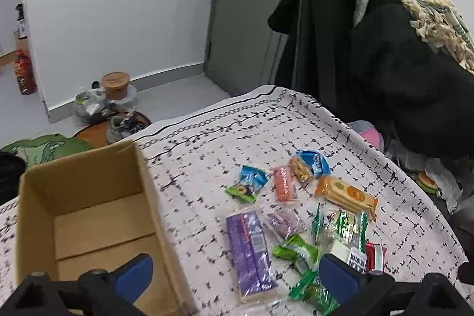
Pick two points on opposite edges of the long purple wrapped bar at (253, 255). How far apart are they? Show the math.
Actual size ≈ 4.4 cm
Opposite edges: (232, 261), (268, 252)
Size in the image = sqrt((268 - 232)^2 + (261 - 252)^2) = 37 px
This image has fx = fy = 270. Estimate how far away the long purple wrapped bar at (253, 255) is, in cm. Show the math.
Distance = focal length * actual size / size in the image = 270 * 4.4 / 37 = 32.1 cm
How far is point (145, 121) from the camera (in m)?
1.176
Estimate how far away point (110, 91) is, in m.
1.082
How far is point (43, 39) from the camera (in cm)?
81.4
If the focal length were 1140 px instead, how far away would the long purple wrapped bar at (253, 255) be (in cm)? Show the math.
Distance = focal length * actual size / size in the image = 1140 * 4.4 / 37 = 135.6 cm
